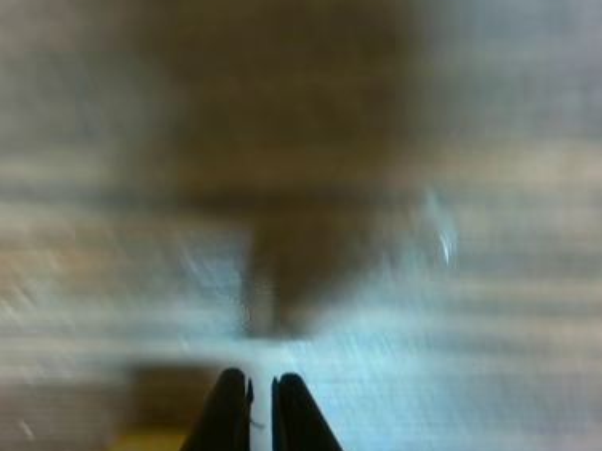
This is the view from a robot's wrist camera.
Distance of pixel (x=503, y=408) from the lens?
about 11.3cm
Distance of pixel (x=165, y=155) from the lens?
about 9.3cm
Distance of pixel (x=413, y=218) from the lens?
about 9.6cm
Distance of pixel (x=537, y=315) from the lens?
about 10.4cm
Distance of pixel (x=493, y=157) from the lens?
about 9.1cm
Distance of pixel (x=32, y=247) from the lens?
about 10.2cm
